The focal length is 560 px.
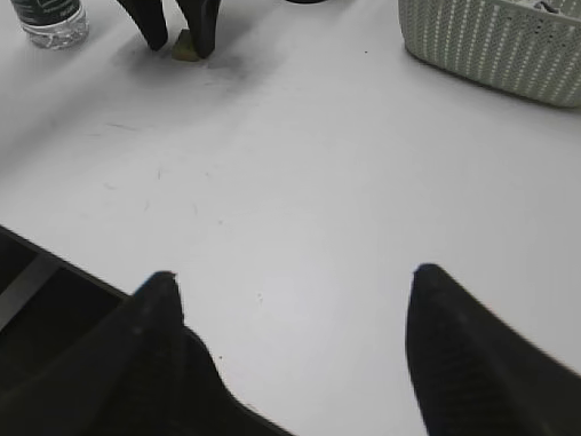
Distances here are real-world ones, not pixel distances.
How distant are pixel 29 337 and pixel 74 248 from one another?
2.892ft

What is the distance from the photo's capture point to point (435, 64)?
494 millimetres

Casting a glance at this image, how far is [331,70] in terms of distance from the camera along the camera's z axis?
50.4 centimetres

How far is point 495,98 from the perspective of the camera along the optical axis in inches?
18.63

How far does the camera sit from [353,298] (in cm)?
36.8

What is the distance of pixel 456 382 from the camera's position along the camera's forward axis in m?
0.094

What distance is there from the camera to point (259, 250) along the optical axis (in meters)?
0.393

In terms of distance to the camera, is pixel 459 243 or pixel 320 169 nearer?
pixel 459 243

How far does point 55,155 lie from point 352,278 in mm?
260

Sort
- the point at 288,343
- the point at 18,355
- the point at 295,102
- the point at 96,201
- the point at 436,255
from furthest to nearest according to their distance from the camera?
the point at 18,355, the point at 295,102, the point at 96,201, the point at 436,255, the point at 288,343

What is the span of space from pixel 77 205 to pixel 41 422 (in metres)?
0.380

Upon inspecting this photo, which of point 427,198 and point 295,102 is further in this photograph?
point 295,102

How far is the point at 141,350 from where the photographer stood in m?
0.094

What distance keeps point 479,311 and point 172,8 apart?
21.51 inches

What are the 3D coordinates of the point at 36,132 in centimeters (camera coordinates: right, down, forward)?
(-21.1, -7.2, 47.2)

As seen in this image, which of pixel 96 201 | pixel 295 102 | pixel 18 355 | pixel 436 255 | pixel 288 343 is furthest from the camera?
pixel 18 355

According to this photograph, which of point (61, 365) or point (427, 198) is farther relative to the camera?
point (427, 198)

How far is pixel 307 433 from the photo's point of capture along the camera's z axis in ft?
1.055

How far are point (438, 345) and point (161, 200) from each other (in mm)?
346

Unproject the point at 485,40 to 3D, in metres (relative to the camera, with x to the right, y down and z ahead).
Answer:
(0.155, -0.141, 0.440)

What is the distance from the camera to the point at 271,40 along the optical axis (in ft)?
1.748

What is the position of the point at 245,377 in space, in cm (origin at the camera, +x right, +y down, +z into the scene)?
(-2.7, 9.5, 34.2)

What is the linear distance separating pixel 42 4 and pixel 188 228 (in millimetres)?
260
